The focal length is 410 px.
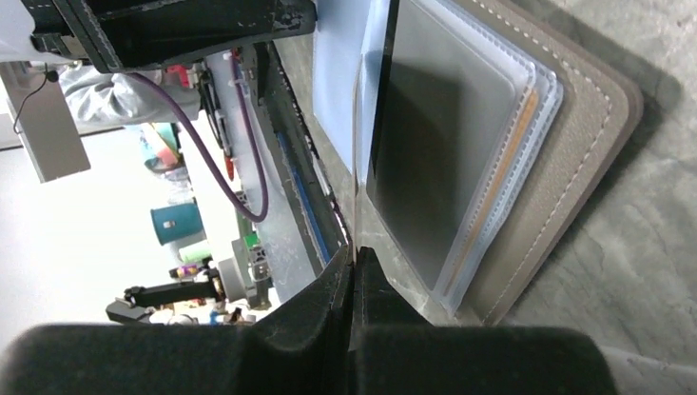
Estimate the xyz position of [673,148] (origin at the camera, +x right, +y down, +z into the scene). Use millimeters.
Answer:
(57, -9, 69)

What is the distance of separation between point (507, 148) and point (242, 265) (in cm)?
99.0

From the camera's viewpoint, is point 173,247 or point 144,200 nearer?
point 173,247

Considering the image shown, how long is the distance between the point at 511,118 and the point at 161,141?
10.768 ft

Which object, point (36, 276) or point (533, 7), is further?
point (36, 276)

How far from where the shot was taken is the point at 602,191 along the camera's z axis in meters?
0.085

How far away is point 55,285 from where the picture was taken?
269.8cm

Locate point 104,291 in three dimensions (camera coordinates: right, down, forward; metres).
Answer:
(-1.588, 0.615, 2.756)

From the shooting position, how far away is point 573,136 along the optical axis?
81mm

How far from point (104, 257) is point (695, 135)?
3261mm

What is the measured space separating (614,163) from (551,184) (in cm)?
1.4

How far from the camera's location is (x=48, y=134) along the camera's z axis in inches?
33.81

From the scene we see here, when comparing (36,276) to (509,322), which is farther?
(36,276)

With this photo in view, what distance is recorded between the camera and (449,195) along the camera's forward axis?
12.0 cm

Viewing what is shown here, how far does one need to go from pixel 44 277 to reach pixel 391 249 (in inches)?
125.82

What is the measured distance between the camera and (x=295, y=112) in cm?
30.8

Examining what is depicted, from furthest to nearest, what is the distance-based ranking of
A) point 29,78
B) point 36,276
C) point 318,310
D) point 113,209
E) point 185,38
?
point 113,209 → point 36,276 → point 29,78 → point 185,38 → point 318,310

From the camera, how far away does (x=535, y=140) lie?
88 millimetres

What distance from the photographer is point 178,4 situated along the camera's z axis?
166mm

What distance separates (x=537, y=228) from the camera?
99 mm

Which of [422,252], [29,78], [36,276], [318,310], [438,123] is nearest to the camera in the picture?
[318,310]

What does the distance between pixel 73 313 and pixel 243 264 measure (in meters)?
2.289

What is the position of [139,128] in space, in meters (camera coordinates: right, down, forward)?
(-1.559, -0.518, 3.173)
